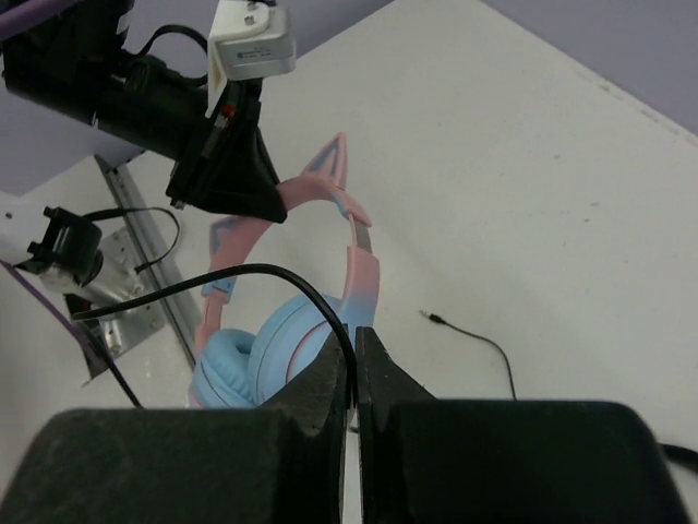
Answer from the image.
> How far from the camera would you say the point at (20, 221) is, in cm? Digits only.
45.2
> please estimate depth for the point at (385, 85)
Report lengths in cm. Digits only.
72.6
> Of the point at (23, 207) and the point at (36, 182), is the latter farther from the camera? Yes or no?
yes
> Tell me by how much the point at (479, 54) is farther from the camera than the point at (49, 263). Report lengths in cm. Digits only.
24.2
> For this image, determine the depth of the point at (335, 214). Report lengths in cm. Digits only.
62.7
